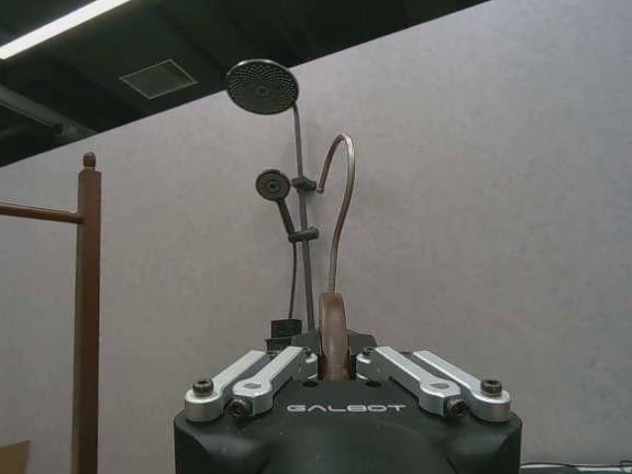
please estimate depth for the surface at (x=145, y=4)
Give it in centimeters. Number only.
330.6

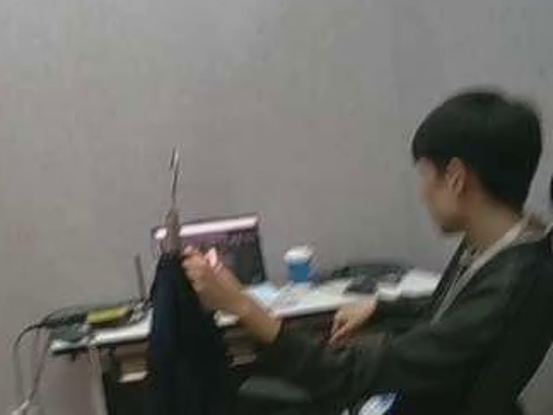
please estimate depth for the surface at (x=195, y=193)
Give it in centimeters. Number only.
224.9

